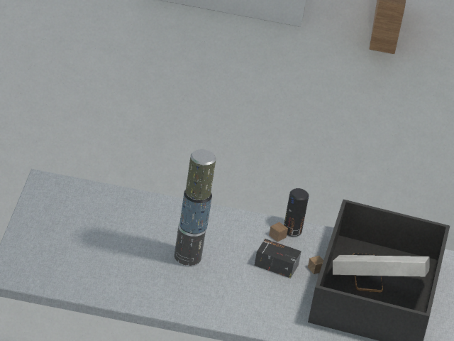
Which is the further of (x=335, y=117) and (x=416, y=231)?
(x=335, y=117)

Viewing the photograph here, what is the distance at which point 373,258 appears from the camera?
15.153ft

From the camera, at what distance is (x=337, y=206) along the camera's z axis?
6376mm

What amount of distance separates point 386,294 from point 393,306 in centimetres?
22.1

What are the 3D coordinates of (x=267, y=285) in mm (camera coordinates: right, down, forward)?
(108, 304, 4609)

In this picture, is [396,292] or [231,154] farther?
[231,154]

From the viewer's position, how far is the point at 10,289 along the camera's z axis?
175.68 inches

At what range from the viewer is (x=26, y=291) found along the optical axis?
14.645 ft

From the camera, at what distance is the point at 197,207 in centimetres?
450.9

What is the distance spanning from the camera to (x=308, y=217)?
6.298m

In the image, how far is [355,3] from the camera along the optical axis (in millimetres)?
7588

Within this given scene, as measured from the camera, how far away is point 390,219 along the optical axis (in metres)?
4.746

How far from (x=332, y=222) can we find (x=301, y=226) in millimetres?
1527

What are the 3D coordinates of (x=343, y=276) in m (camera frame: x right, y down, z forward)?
(0.314, 0.286, 4.674)

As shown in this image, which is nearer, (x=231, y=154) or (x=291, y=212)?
(x=291, y=212)

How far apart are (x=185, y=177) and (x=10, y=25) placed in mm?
1174

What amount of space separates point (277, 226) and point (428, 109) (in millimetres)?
2351
